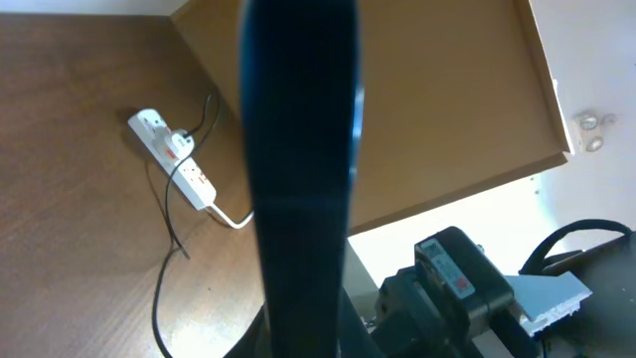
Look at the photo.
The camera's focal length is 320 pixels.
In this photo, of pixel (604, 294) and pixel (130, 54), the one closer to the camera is pixel (604, 294).
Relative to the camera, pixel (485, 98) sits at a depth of 33.5 inches.
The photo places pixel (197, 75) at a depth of 33.8 inches.
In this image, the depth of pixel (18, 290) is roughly 12.8 inches.
